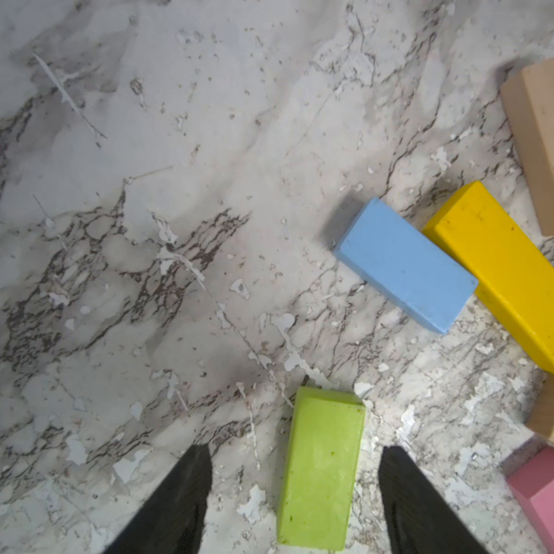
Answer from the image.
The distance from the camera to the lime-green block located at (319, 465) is 13.3 centimetres.
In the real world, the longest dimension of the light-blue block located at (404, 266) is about 6.2 centimetres.
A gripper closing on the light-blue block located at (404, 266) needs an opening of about 3.1 centimetres.
